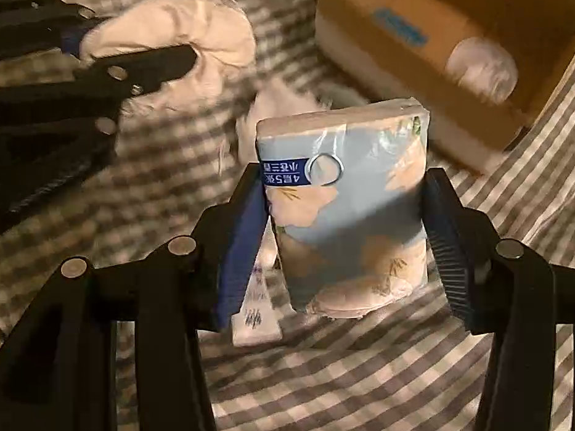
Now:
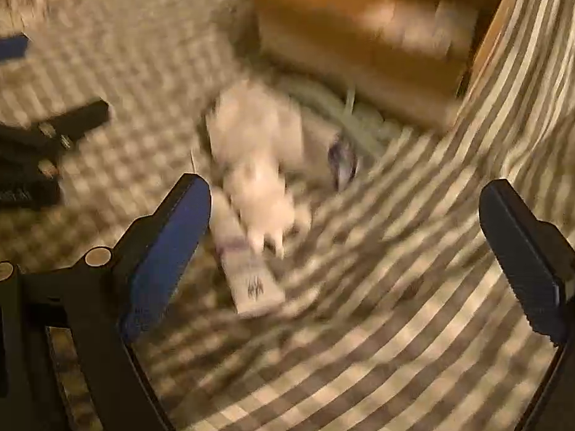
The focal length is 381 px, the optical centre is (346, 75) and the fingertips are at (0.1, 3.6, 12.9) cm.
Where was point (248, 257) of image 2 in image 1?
[254, 284]
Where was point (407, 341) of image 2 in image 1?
[383, 380]
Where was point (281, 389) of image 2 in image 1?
[261, 400]
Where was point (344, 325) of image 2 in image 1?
[332, 356]
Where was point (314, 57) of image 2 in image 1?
[365, 65]
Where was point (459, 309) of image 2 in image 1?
[438, 360]
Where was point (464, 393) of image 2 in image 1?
out of view
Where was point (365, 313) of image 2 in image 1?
[353, 349]
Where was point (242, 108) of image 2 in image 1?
[278, 111]
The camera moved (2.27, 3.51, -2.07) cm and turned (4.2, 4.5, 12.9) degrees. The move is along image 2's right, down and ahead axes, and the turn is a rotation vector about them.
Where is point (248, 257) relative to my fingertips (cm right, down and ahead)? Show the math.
Match in image 1: (254, 284)
Lens distortion: too large to triangulate
Depth by eye ≈ 23.9 cm
Right of the camera ≈ -6.8 cm
Down from the camera ≈ 12.7 cm
From the fingertips = (right, down, depth) - fingertips = (-6.8, 12.7, 23.9) - (0.1, 3.6, 12.9) = (-6.9, 9.1, 11.0) cm
Between the fingers? no
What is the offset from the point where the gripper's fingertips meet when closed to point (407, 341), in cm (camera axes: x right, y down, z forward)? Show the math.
Match in image 1: (383, 380)
Lens distortion: too large to triangulate
Depth by eye ≈ 17.9 cm
Right of the camera ≈ 3.6 cm
Down from the camera ≈ 15.4 cm
From the fingertips = (right, down, depth) - fingertips = (3.6, 15.4, 17.9) - (0.1, 3.6, 12.9) = (3.5, 11.8, 5.0) cm
Between the fingers? no
